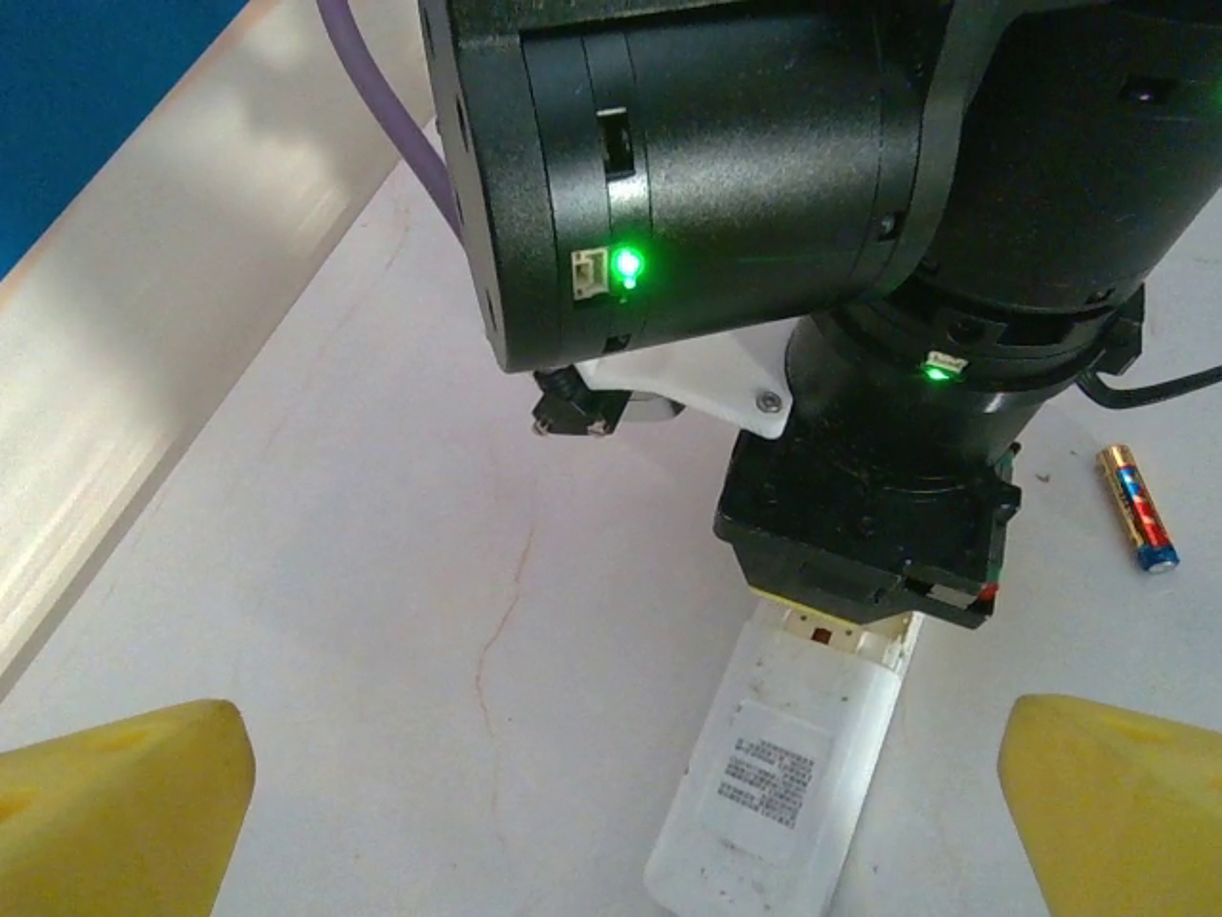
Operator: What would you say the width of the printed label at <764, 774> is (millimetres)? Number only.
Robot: 29
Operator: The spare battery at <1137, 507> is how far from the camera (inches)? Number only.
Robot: 9
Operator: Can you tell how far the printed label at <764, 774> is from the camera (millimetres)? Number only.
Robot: 238
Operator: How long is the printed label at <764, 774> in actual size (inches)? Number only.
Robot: 2
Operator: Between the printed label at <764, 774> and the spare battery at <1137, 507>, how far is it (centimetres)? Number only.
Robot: 15
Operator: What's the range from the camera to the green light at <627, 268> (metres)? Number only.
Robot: 0.09
